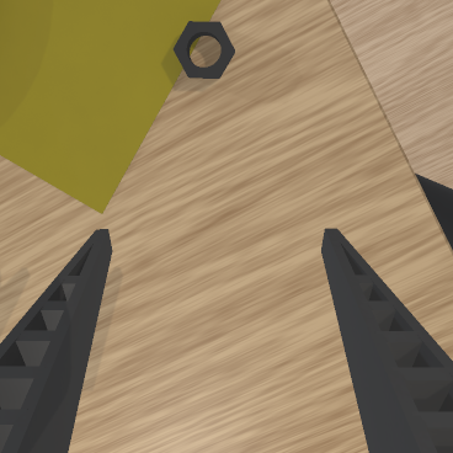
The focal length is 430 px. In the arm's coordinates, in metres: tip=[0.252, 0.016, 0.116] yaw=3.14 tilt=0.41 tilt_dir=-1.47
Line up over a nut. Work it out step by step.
Nut: at (191, 37)
Going straight down, the gripper lands at: (227, 154)
Offset right in the image ≈ -0.020 m
Offset up in the image ≈ 0.072 m
Image right, in the arm's axes = (cos(yaw), sin(yaw)) = (cos(3.14), sin(3.14)) = (-1.000, 0.002)
Image up, in the arm's axes = (-sin(yaw), cos(yaw)) = (-0.002, -1.000)
Move = offset right × image right + offset up × image up = -0.020 × (-1.000, 0.002) + 0.072 × (-0.002, -1.000) = (0.020, -0.072) m
New position = tip + move = (0.252, 0.016) + (0.020, -0.072) = (0.272, -0.056) m
Length of the move = √(0.020² + (-0.072)²) = 0.075 m
Lined up to begin with (within 0.02 m)? 0.075 ≥ 0.02, so no
